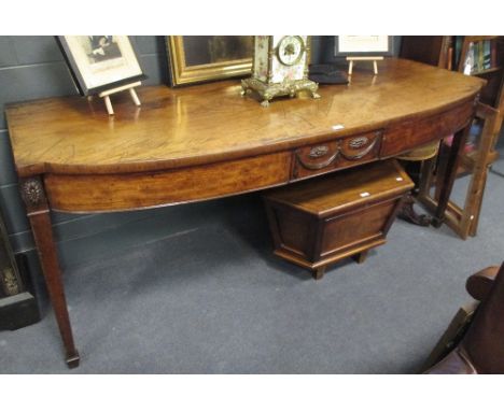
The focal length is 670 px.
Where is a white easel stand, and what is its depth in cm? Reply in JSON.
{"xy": [117, 90], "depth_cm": 275.4}
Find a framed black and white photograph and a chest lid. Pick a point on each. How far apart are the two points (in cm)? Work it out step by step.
Framed black and white photograph: at (100, 61), depth: about 268.5 cm
Chest lid: at (345, 188), depth: about 325.7 cm
Offset across the image: about 117.8 cm
Depth offset = 325.7 - 268.5 = 57.2 cm
Straight-line distance = sqrt(offset across the image^2 + depth offset^2) = sqrt(117.8^2 + 57.2^2) = 131.0 cm
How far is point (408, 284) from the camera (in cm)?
348.5
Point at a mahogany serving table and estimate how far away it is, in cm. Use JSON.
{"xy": [220, 146], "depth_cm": 253.6}
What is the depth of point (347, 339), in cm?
313.3
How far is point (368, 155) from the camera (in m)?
2.901
